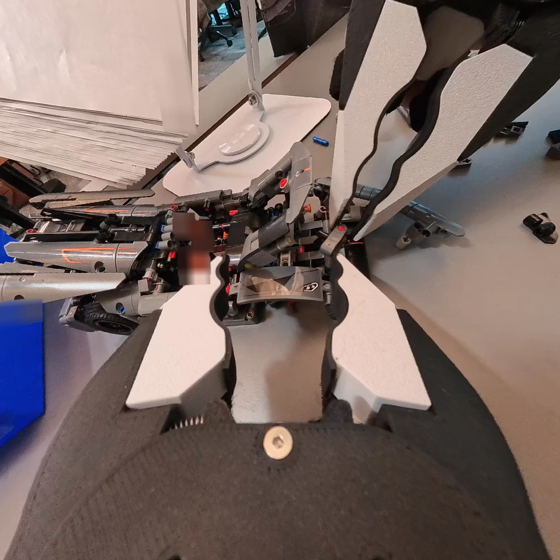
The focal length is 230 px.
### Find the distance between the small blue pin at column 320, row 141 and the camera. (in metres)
0.28 m

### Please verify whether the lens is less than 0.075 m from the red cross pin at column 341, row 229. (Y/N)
N

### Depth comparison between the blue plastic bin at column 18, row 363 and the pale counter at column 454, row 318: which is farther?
the blue plastic bin

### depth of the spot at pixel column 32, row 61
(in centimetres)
14 cm

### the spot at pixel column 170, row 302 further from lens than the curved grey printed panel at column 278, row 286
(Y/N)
N

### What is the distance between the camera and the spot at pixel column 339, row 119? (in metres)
0.12 m

